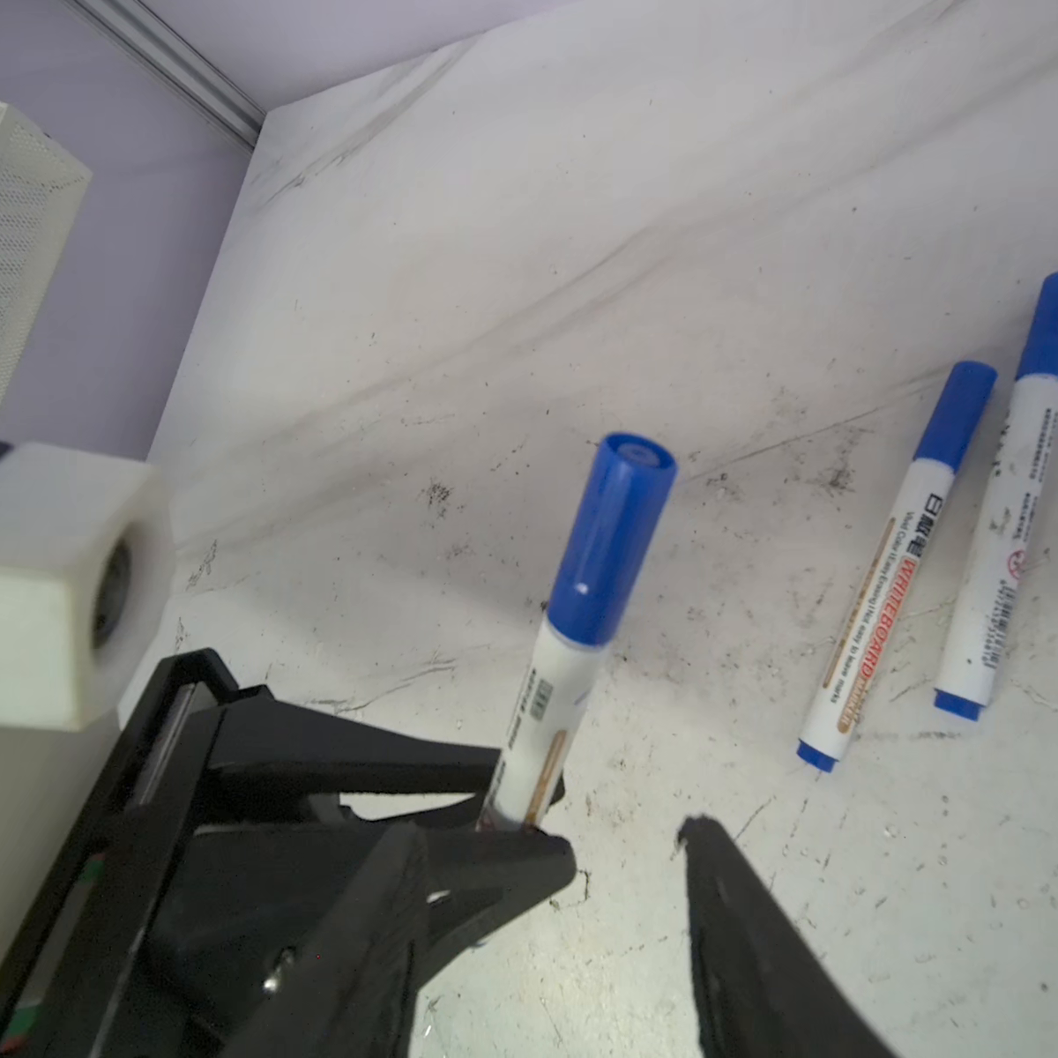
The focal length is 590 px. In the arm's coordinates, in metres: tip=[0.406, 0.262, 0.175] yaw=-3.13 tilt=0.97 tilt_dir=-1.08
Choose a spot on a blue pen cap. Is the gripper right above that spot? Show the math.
Blue pen cap: at (636, 468)
Going straight down, the gripper lands at: (774, 793)
Error right in the image ≈ 0.024 m (measured parallel to the ground, though from here the point appears left of the landing spot)
Error up in the image ≈ 0.054 m
Image right, in the arm's axes = (cos(yaw), sin(yaw)) = (cos(-3.13), sin(-3.13)) = (-1.000, -0.012)
Image up, in the arm's axes = (-sin(yaw), cos(yaw)) = (0.012, -1.000)
Move = error right × image right + error up × image up = 0.024 × (-1.000, -0.012) + 0.054 × (0.012, -1.000) = (-0.023, -0.054) m
New position = tip + move = (0.406, 0.262) + (-0.023, -0.054) = (0.383, 0.208) m
Length of the move = √((-0.023)² + (-0.054)²) = 0.059 m
Lined up (within 0.02 m)? 0.059 ≥ 0.02, so no
